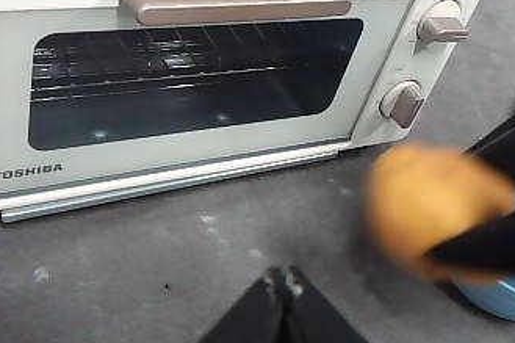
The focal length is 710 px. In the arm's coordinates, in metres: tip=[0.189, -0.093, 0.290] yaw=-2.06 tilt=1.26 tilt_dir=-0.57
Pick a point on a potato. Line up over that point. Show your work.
Potato: at (435, 210)
Spot straight below the gripper: below the picture
Error right in the picture ≈ 0.122 m
Error up in the picture ≈ 0.200 m
Picture right, in the arm's axes = (cos(yaw), sin(yaw)) = (cos(-2.06), sin(-2.06)) = (-0.470, -0.883)
Picture up, in the arm's axes = (-sin(yaw), cos(yaw)) = (0.883, -0.470)
Move = error right * picture right + error up * picture up = 0.122 * (-0.470, -0.883) + 0.200 * (0.883, -0.470) = (0.119, -0.202) m
Goal = tip + move = (0.189, -0.093) + (0.119, -0.202) = (0.308, -0.295) m
Length of the move = sqrt(0.119^2 + (-0.202)^2) = 0.234 m
Lined up to begin with (within 0.02 m)? 0.234 >= 0.02, so no
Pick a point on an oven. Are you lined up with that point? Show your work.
Oven: at (179, 5)
Spot straight below the gripper: below the picture
Error right in the picture ≈ -0.033 m
Error up in the picture ≈ 0.252 m
Picture right, in the arm's axes = (cos(yaw), sin(yaw)) = (cos(-2.06), sin(-2.06)) = (-0.470, -0.883)
Picture up, in the arm's axes = (-sin(yaw), cos(yaw)) = (0.883, -0.470)
Move = error right * picture right + error up * picture up = -0.033 * (-0.470, -0.883) + 0.252 * (0.883, -0.470) = (0.238, -0.089) m
Goal = tip + move = (0.189, -0.093) + (0.238, -0.089) = (0.427, -0.182) m
Length of the move = sqrt(0.238^2 + (-0.089)^2) = 0.254 m
Lined up (within 0.02 m)? 0.254 >= 0.02, so no
